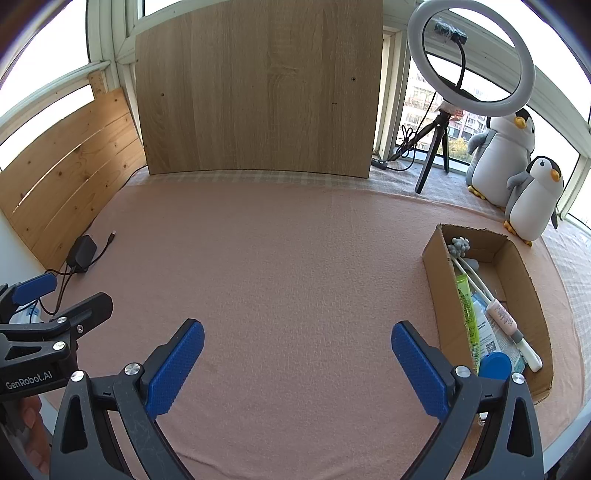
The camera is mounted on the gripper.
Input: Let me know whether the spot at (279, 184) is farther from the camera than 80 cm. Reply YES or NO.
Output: NO.
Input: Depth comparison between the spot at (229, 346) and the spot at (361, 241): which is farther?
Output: spot at (361, 241)
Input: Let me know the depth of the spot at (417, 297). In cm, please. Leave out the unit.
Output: 27.2
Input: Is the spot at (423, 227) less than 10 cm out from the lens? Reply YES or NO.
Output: NO.
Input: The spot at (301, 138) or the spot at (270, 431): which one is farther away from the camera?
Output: spot at (301, 138)
